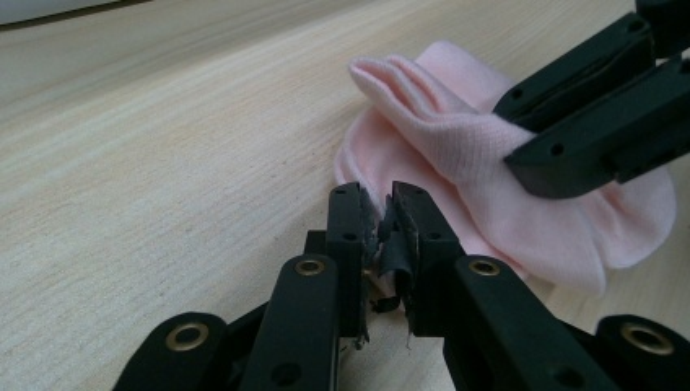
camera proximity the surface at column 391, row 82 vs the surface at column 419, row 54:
the surface at column 391, row 82
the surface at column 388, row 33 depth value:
17.8 cm
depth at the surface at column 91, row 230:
9.7 cm
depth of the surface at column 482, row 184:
8.9 cm
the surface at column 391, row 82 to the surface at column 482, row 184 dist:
3.5 cm
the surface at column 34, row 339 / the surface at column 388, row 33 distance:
17.8 cm
